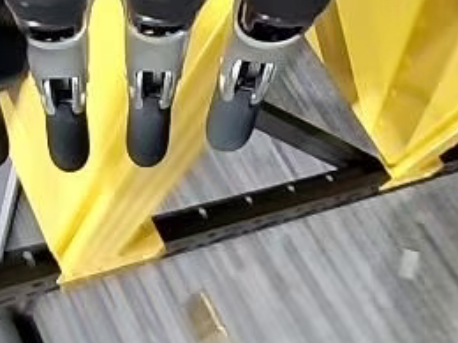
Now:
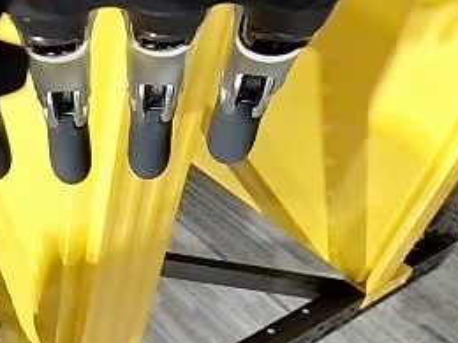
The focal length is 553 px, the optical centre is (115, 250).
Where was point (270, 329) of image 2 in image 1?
[291, 187]
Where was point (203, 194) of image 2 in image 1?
hidden
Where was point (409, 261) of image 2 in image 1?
[444, 156]
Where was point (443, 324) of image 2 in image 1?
[438, 227]
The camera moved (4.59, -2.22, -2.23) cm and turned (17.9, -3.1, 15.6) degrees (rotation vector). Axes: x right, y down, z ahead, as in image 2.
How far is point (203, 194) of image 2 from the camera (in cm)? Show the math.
Same point in image 1: hidden, so can't triangulate
Depth by eye ~ 97.6 cm
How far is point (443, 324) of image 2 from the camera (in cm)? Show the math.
Same point in image 1: (438, 227)
Lens distortion: small
Without the rotation = (438, 227) rotated by (-17.9, 3.1, -15.6) degrees = (488, 307)
Disparity in x = 488 - 443 = 45 px
Pixels from centre = 488 - 115 = 373 px
Depth = (focal length * move right - pixels from centre * move ahead) / disparity = (553 * 4.59 - 373 * (-2.23)) / 45 = (2538.27 - (-831.79)) / 45 = 3370.06 / 45 = 74.9 cm
